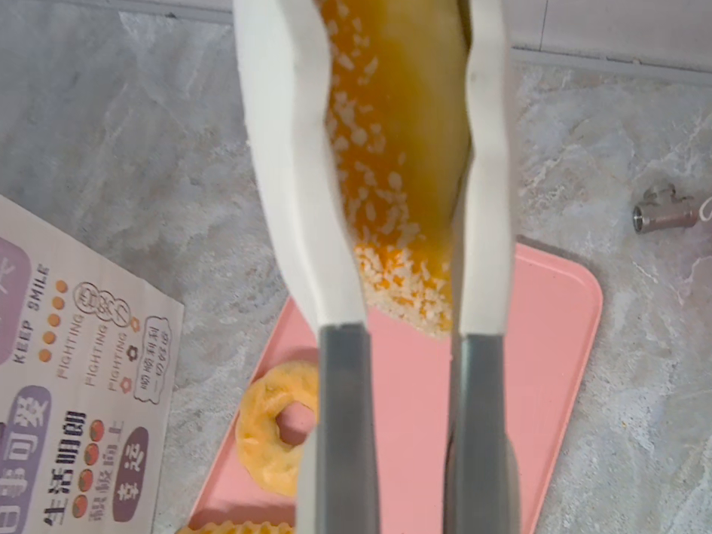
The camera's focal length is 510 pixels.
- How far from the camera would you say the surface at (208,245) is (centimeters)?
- Looks like 54.0 cm.
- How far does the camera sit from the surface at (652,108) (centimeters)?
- The surface at (652,108) sits about 47.9 cm away.
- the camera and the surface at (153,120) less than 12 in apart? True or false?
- false
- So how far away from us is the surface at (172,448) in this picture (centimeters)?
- About 47.6 cm.
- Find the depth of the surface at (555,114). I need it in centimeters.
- Close to 50.1 cm.
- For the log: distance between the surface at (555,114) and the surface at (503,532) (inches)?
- That's roughly 19.8 in.
